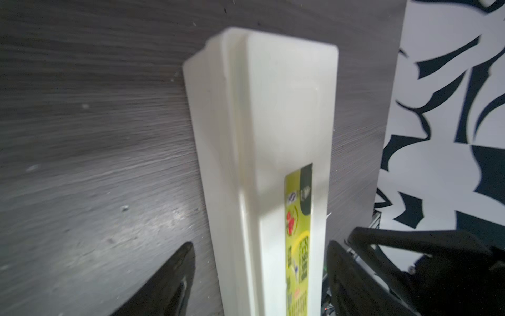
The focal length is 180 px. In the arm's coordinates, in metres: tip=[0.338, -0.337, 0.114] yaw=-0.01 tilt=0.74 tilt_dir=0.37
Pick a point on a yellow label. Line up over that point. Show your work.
Yellow label: at (295, 285)
Spot straight below the gripper: (191, 193)
Gap right in the picture ≈ 0.044 m
Gap up in the picture ≈ -0.055 m
Picture right, in the arm's axes = (cos(yaw), sin(yaw)) = (cos(-0.01), sin(-0.01)) = (1.000, -0.010)
Picture up, in the arm's axes = (-sin(yaw), cos(yaw)) = (0.010, 1.000)
Move = gap right · picture right + gap up · picture up = 0.044 · (1.000, -0.010) + (-0.055) · (0.010, 1.000) = (0.043, -0.055) m
New position = tip + move = (0.338, -0.337) + (0.043, -0.055) = (0.381, -0.392) m
Distance to move = √(0.043² + (-0.055)²) = 0.070 m
Lined up already (within 0.02 m)? 0.070 ≥ 0.02, so no
